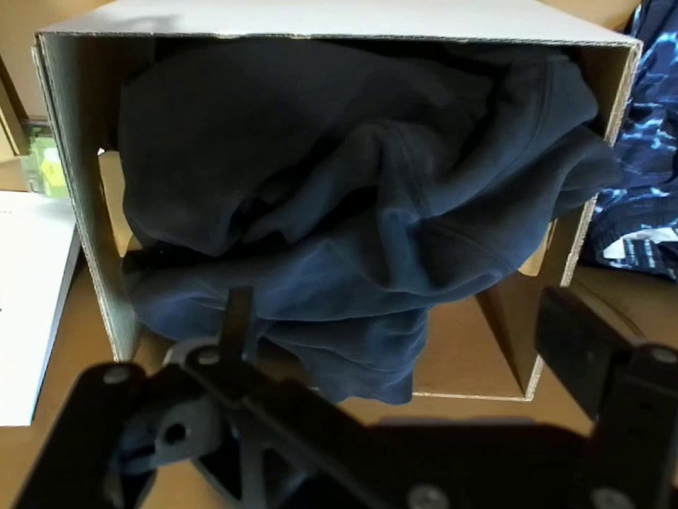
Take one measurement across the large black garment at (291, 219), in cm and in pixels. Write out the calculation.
Physical span ≈ 30.5 cm
Edge pixels: (127, 215), (546, 227)
Span in pixels = √((546 − 127)² + (227 − 215)²) = 419 px
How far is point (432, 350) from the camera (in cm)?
53.6
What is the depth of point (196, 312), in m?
0.438
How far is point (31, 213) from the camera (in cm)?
62.3
